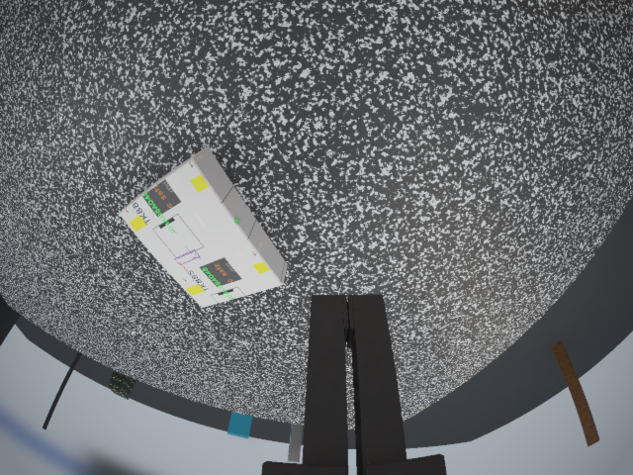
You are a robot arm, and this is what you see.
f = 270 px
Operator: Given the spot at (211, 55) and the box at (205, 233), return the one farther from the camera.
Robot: the box at (205, 233)
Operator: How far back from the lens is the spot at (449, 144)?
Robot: approximately 13.7 centimetres
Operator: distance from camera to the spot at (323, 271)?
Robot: approximately 19.7 centimetres
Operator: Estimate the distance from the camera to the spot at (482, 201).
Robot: approximately 15.5 centimetres
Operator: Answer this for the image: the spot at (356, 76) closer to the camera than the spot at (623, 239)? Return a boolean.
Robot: true
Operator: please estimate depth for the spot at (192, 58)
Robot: approximately 11.5 centimetres
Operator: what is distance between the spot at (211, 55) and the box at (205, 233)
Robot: approximately 10.1 centimetres
